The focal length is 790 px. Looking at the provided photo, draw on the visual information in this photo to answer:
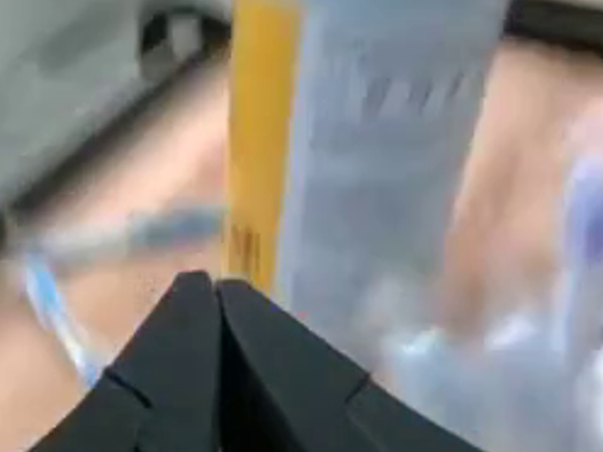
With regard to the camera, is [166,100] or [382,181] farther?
[166,100]

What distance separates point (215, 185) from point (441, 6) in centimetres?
24.2

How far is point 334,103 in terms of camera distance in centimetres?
30.0

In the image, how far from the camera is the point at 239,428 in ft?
0.290

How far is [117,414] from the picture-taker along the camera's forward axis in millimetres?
67

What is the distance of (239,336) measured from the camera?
0.287 ft

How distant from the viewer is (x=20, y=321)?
15.37 inches

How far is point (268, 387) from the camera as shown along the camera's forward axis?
76 mm

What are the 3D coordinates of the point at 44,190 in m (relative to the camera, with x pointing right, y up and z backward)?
(-0.155, 0.021, -0.458)

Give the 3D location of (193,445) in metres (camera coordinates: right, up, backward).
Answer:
(-0.009, -0.018, -0.064)

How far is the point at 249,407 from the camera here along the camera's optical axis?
8.3 cm

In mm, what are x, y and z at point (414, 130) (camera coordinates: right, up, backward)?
(41, 37, -309)

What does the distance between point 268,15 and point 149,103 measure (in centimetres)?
27.6

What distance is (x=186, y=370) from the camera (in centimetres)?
7.7

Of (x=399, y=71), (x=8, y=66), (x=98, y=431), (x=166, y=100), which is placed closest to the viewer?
(x=98, y=431)

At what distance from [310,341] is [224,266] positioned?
1.100 feet

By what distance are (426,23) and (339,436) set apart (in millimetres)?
235

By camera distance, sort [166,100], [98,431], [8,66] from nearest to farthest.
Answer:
[98,431]
[166,100]
[8,66]

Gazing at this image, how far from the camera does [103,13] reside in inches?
98.77

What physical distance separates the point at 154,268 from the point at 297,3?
19.8cm

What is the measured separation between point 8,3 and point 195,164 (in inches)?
91.60

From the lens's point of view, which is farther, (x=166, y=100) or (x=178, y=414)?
(x=166, y=100)
